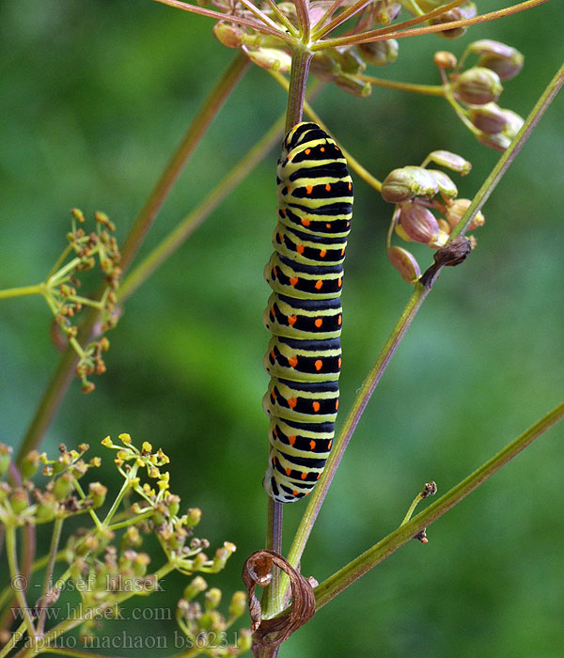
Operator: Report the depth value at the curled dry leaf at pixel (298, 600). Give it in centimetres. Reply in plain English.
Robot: Looking through the camera, the curled dry leaf at pixel (298, 600) is about 13.0 cm away.
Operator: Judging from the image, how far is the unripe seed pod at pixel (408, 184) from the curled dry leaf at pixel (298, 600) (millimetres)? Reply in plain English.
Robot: The Euclidean distance from the unripe seed pod at pixel (408, 184) to the curled dry leaf at pixel (298, 600) measures 48 mm.
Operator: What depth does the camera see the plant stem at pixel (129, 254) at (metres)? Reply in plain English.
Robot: Looking through the camera, the plant stem at pixel (129, 254) is about 0.168 m away.
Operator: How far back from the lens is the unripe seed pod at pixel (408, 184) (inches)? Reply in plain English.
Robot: The camera sees the unripe seed pod at pixel (408, 184) at a depth of 5.6 in.
